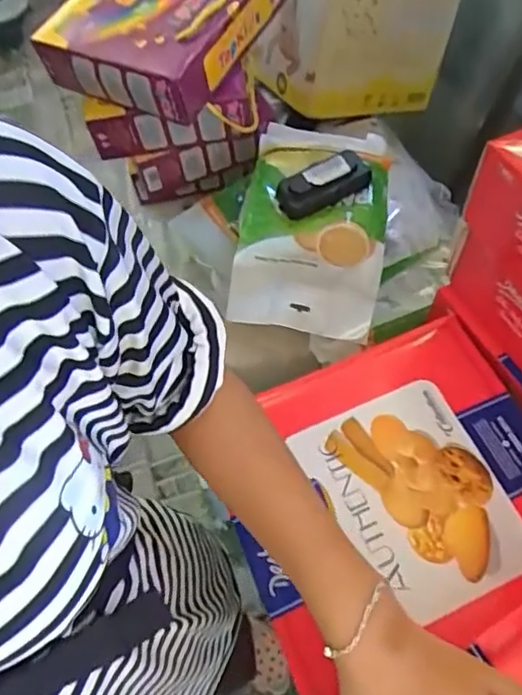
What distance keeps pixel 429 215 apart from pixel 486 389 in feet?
1.295

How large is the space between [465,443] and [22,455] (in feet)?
1.256

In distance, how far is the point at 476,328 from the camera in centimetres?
54.6

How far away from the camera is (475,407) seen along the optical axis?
0.503 metres

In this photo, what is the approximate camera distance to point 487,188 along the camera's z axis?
47.1 centimetres

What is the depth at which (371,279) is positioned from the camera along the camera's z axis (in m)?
0.631

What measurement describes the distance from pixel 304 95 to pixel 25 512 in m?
0.795

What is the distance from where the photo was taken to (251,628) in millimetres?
1230

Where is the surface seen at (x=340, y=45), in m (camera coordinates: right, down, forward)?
(0.114, -0.432, 0.809)

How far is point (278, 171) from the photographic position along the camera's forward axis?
0.663m

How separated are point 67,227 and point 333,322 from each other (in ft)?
1.453

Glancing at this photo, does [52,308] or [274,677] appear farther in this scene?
[274,677]

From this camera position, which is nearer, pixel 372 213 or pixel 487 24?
pixel 372 213

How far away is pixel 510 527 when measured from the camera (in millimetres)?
459

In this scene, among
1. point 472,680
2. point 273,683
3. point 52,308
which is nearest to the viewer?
point 52,308

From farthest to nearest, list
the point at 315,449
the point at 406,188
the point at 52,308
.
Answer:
the point at 406,188
the point at 315,449
the point at 52,308

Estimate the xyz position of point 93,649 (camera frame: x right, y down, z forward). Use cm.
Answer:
(-9.0, 16.2, 31.9)

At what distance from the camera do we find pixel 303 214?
64.4 cm

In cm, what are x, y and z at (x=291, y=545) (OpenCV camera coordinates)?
(2.0, 12.6, 37.0)

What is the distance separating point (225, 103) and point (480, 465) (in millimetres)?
475

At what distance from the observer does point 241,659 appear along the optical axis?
1.211 metres

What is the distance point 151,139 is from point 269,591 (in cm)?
52.6

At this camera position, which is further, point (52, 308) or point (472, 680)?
point (472, 680)
